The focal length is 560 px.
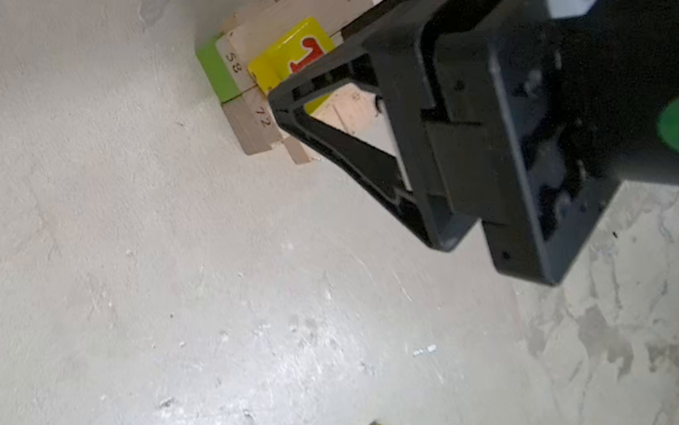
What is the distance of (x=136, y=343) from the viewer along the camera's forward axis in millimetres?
262

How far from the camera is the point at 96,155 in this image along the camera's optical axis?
9.90 inches

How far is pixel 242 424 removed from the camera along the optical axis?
0.960 ft

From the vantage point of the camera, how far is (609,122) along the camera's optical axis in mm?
152

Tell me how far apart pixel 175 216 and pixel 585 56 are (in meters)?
0.188

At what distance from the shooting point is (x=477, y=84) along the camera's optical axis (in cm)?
13.6

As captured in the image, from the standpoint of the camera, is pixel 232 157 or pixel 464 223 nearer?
pixel 464 223

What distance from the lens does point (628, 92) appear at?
14.6 cm

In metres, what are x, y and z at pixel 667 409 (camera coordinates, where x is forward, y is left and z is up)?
(0.456, -0.192, -0.110)

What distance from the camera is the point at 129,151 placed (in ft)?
0.855

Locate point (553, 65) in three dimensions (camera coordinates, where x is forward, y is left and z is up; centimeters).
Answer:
(14.9, -4.7, 3.3)

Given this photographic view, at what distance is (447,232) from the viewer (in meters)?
0.180

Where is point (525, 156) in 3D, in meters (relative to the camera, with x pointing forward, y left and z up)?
(0.147, -0.040, 0.013)

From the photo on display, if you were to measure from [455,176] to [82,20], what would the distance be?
19.4cm

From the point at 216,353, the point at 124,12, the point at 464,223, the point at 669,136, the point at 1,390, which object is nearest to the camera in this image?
the point at 669,136

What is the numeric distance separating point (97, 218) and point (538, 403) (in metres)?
0.281

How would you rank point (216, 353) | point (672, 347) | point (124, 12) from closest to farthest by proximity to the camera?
point (124, 12), point (216, 353), point (672, 347)

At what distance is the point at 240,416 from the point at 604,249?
265 mm

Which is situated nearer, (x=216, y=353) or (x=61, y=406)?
(x=61, y=406)

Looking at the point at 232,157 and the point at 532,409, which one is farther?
the point at 532,409

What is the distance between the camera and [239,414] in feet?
0.958

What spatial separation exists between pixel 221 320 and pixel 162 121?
0.324 ft

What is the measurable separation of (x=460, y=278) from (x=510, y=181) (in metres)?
0.229
